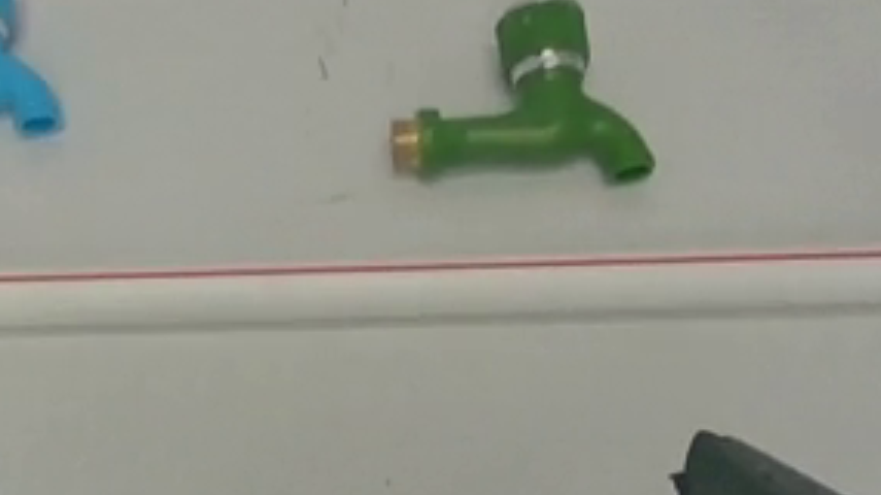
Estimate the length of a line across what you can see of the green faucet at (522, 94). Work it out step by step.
Real size ≈ 7.0 cm
Edges: (522, 164), (524, 3)
Apparent size = sqrt((524 - 522)^2 + (164 - 3)^2) = 161 px
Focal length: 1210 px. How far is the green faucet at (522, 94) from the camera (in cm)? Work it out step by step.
Depth = focal length * real size / apparent size = 1210 * 7.0 / 161 = 52.6 cm
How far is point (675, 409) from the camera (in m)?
0.453
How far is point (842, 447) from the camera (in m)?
0.446
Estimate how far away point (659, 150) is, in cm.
51.2
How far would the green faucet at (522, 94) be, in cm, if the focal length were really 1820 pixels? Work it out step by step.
Depth = focal length * real size / apparent size = 1820 * 7.0 / 161 = 79.1 cm
